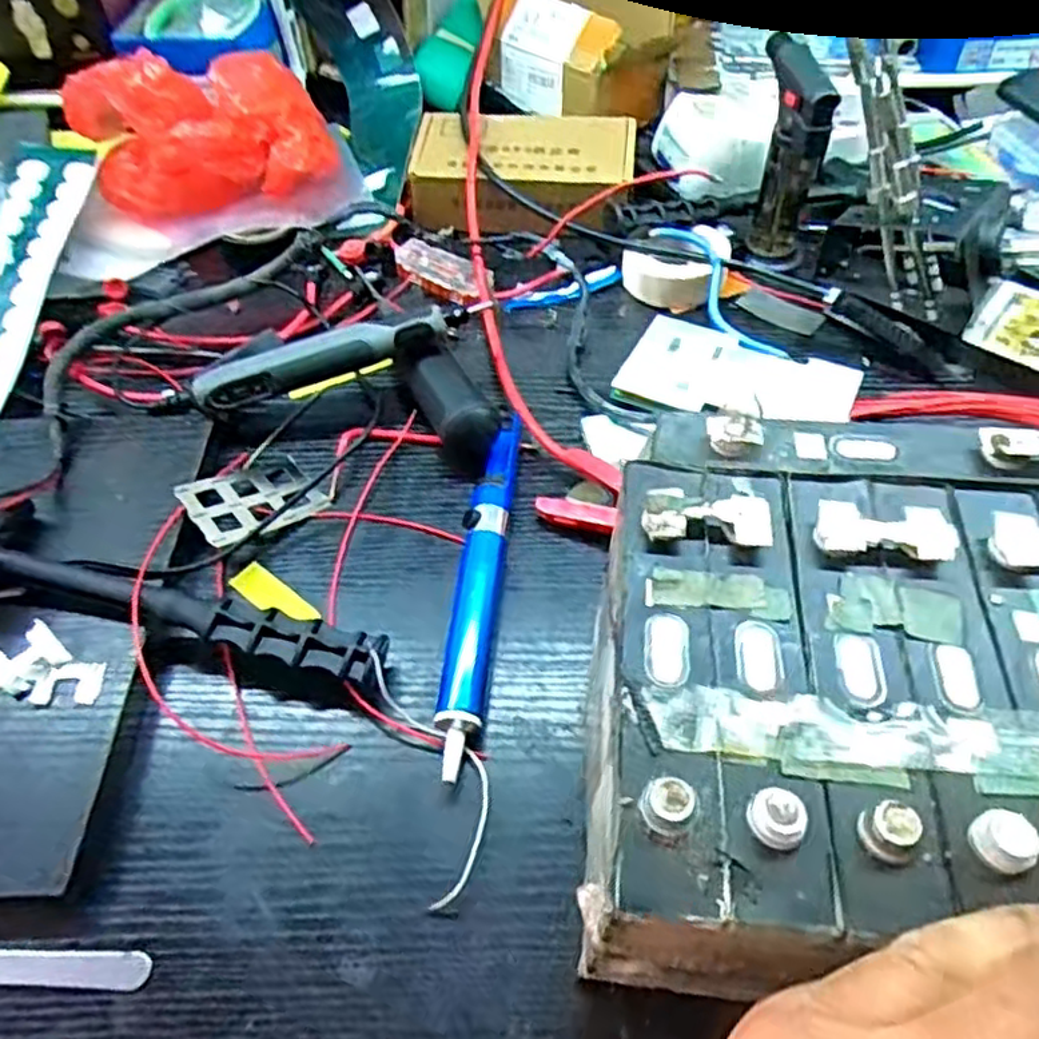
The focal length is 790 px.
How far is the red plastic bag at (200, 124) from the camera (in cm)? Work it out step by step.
Edge pixels: (69, 127), (329, 129)
Actual span ≈ 17.6 cm
Span in the image = √((329 - 69)² + (129 - 127)²) = 260 px
Depth = focal length · actual span / span in the image = 790 · 17.6 / 260 = 53.5 cm
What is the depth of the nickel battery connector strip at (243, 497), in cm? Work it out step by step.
Edge pixels: (192, 523), (321, 490)
Actual span ≈ 6.8 cm
Span in the image = √((321 - 192)² + (523 - 490)²) = 133 px
Depth = focal length · actual span / span in the image = 790 · 6.8 / 133 = 40.4 cm
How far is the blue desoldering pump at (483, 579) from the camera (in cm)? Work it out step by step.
Edge pixels: (504, 423), (448, 786)
Actual span ≈ 16.9 cm
Span in the image = √((504 - 448)² + (786 - 423)²) = 367 px
Depth = focal length · actual span / span in the image = 790 · 16.9 / 367 = 36.4 cm
